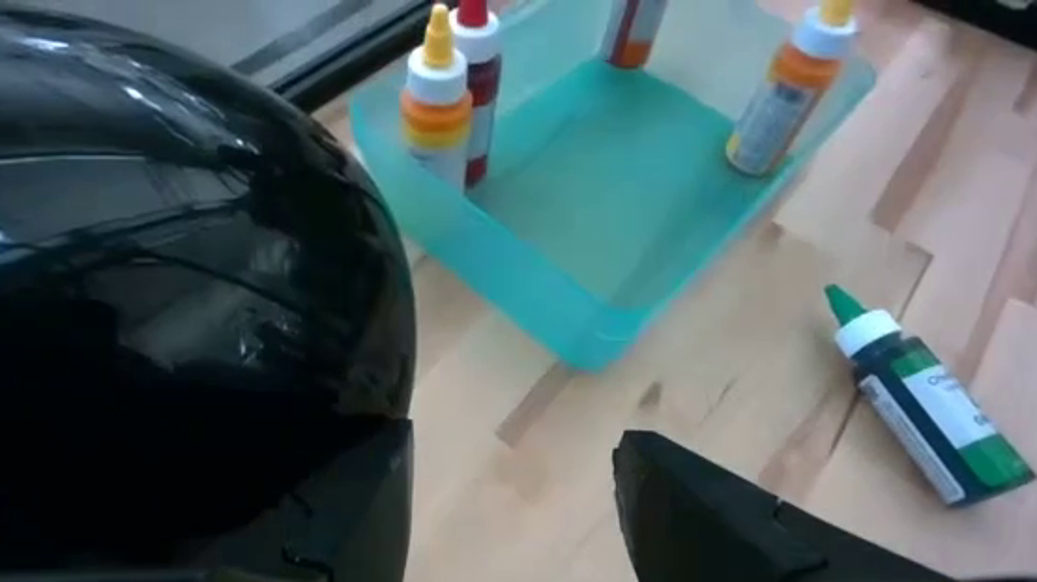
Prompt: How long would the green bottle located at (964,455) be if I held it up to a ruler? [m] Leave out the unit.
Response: 0.119

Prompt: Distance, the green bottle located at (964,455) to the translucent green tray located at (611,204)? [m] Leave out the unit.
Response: 0.213

